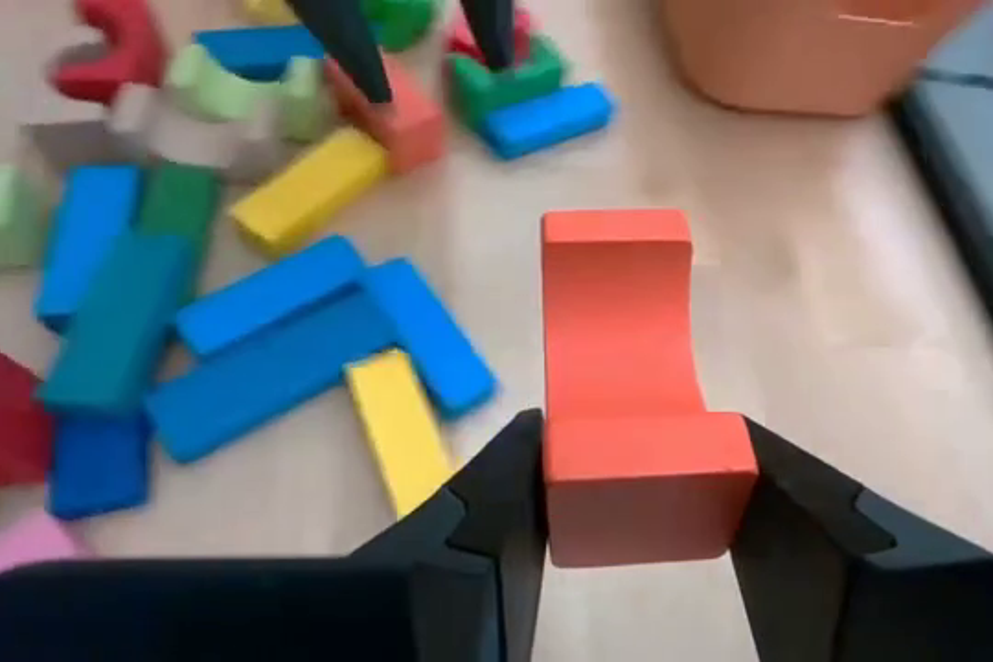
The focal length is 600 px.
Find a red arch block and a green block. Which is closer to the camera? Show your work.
Red arch block: at (650, 458), depth ≈ 8.2 cm
Green block: at (486, 91), depth ≈ 30.8 cm
Depths: 8.2 < 30.8
Closer: red arch block
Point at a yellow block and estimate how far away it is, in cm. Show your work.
Pixel: (285, 210)
Opposite edges: (249, 237), (375, 145)
Size in the image = √((375 - 249)² + (237 - 145)²) = 156 px
True size ≈ 7.4 cm
Depth = focal length × true size / size in the image = 600 × 7.4 / 156 = 28.5 cm
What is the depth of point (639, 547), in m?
0.096
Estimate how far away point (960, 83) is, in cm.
188.1
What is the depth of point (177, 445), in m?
0.212
